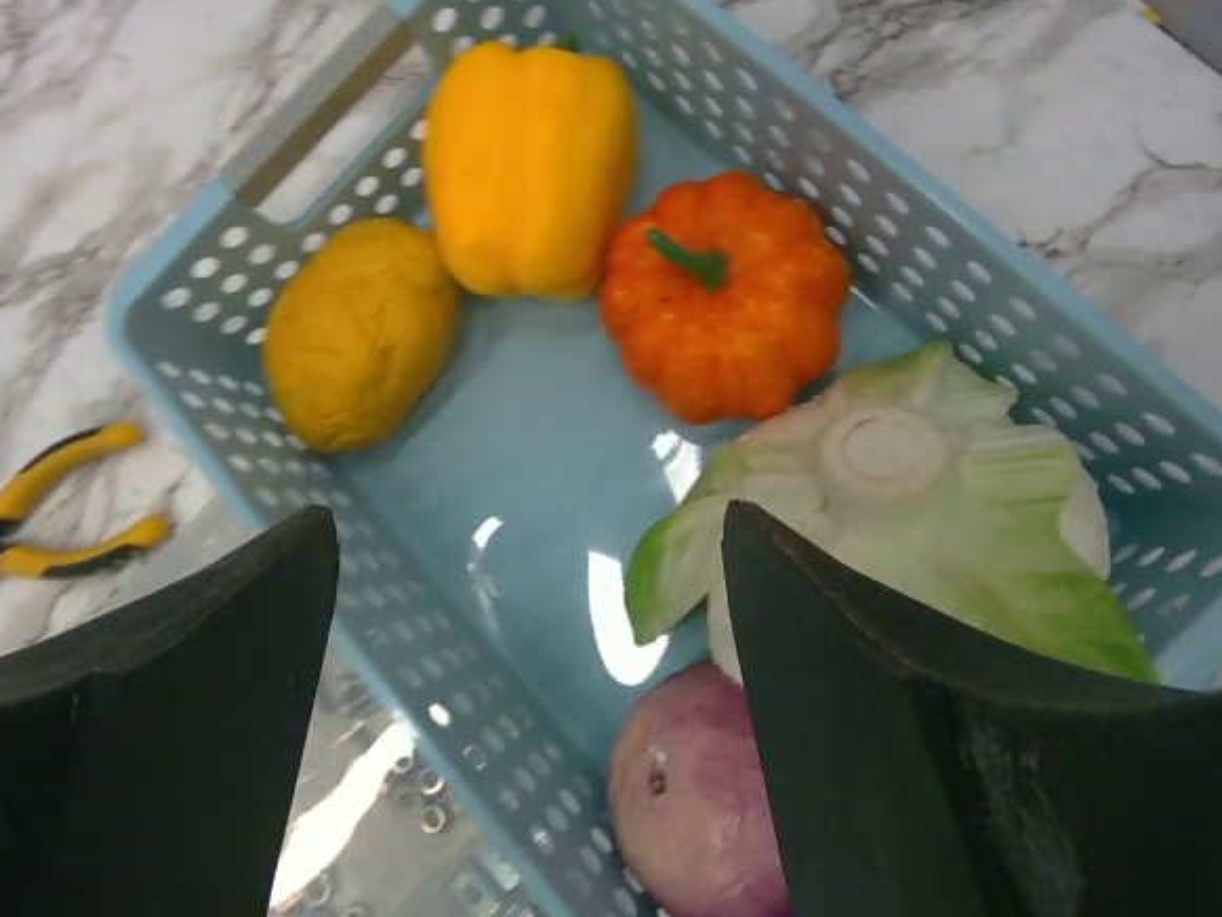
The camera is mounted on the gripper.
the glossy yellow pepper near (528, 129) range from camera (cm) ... 26
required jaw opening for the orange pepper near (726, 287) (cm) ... 8
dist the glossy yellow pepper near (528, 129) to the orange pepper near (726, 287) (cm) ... 8
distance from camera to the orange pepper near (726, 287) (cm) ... 26
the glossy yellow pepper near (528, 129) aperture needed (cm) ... 7
